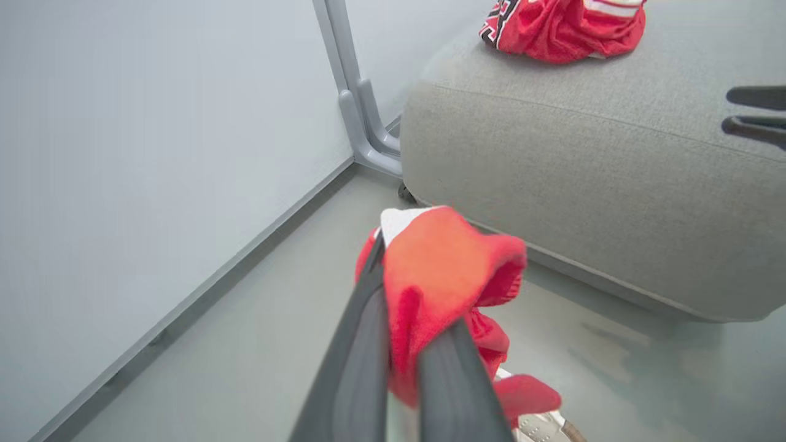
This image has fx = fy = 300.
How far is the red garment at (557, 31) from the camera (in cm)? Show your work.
True span: about 19.9 cm
Endpoints: (480, 31), (643, 31)
Span in the image = 643 - 480 = 163 px
Depth = focal length * true span / span in the image = 300 * 19.9 / 163 = 36.6 cm
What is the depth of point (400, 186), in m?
0.72
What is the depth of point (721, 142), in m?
0.28
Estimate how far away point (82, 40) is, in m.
0.32
